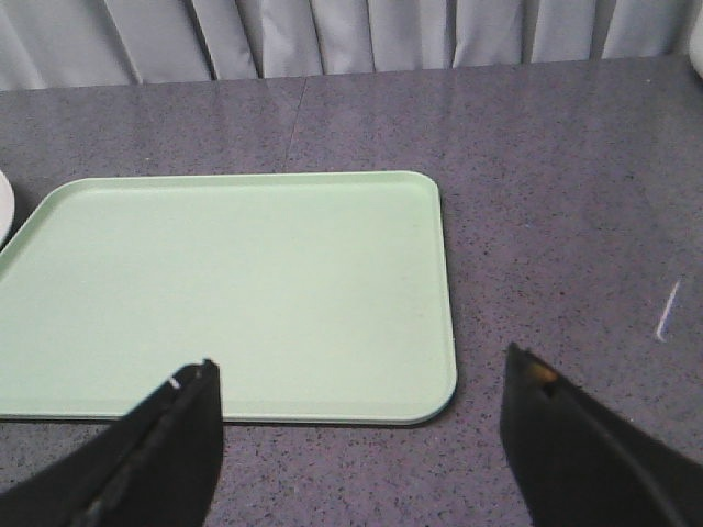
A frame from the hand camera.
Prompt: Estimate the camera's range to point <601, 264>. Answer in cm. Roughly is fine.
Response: 42

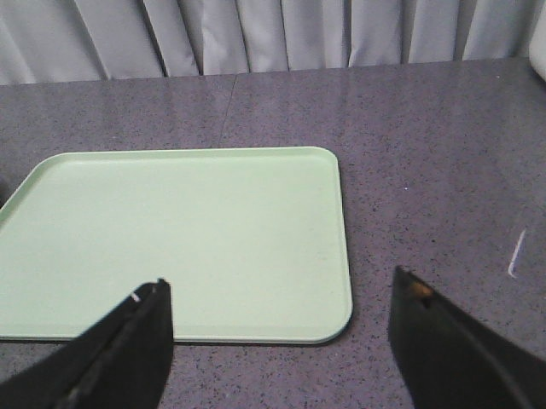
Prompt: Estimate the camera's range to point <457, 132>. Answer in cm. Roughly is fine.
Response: 54

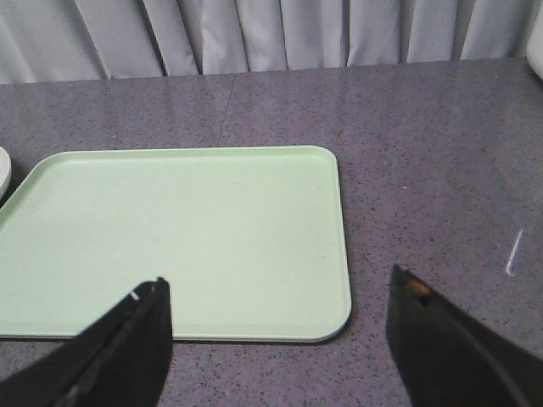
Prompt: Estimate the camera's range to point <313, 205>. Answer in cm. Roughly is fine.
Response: 45

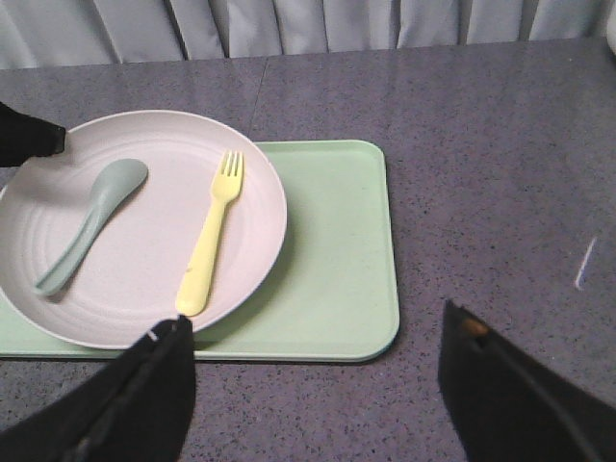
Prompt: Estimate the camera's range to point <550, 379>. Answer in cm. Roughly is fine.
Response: 8

